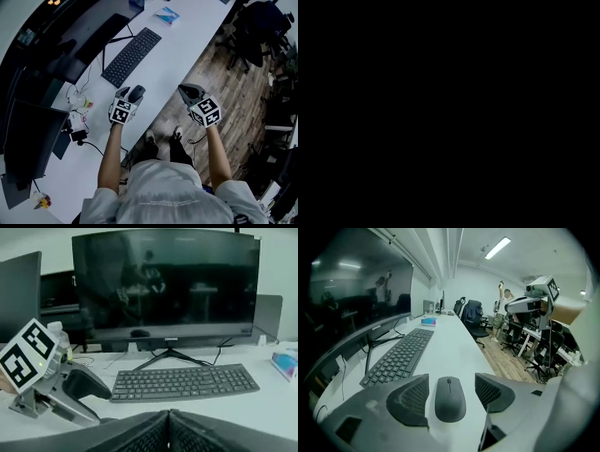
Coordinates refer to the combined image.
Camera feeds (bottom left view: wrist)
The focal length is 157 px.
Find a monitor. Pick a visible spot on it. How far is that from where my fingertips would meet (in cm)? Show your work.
Where the fingertips would meet: at (162, 406), depth ≈ 10.7 cm
Monitor: at (164, 287), depth ≈ 48.2 cm
Forward = object depth − fingertip depth = 48.2 − 10.7 = 37.5 cm
Right of the fingertips ≈ -1.7 cm
Down from the fingertips ≈ -19.4 cm
Distance = √(forward² + right² + down²) = √(37.5² + (-1.7)² + (-19.4)²) = 42.3 cm
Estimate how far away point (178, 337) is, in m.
0.54
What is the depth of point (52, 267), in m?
0.80
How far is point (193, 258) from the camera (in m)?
0.46
